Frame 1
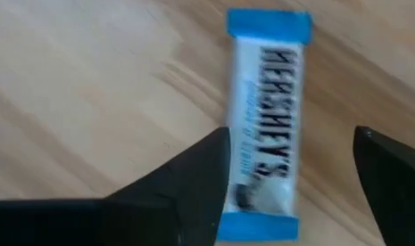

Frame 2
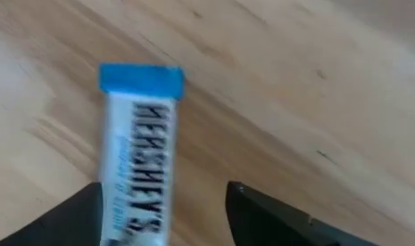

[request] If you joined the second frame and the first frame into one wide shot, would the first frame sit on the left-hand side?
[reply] Yes.
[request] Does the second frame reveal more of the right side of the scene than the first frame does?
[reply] Yes.
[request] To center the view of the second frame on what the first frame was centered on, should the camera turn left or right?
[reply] Left.
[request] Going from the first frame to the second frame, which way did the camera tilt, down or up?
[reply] Up.
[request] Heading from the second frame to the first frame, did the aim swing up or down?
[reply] Down.
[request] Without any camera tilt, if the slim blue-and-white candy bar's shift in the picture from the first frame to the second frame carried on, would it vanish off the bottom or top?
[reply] Bottom.
